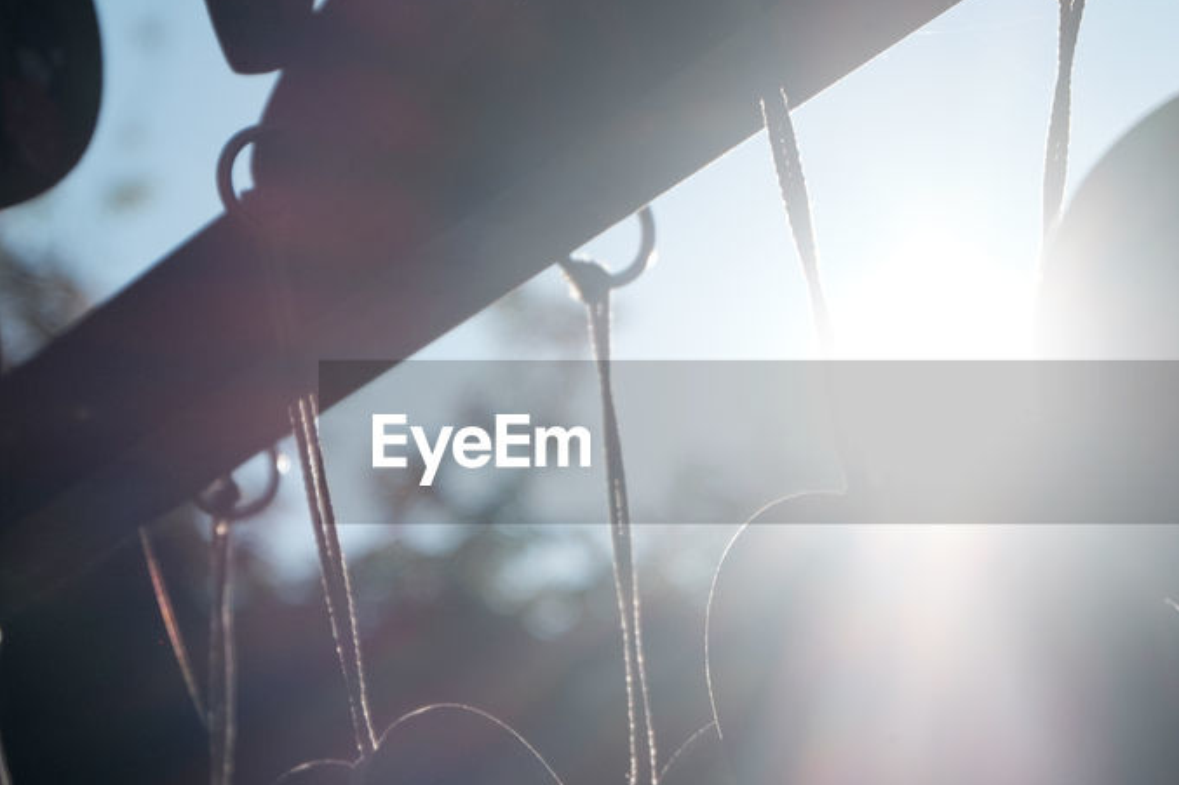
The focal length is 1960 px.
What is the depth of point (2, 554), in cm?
47.1
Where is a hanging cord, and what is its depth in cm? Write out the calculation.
Location: (310, 469)
Endpoints: (235, 134), (373, 749)
Apparent span = sqrt((373 - 235)^2 + (749 - 134)^2) = 630 px
True span ≈ 11.5 cm
Depth = focal length * true span / apparent span = 1960 * 11.5 / 630 = 35.8 cm
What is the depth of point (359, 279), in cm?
38.8
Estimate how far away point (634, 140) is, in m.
0.362
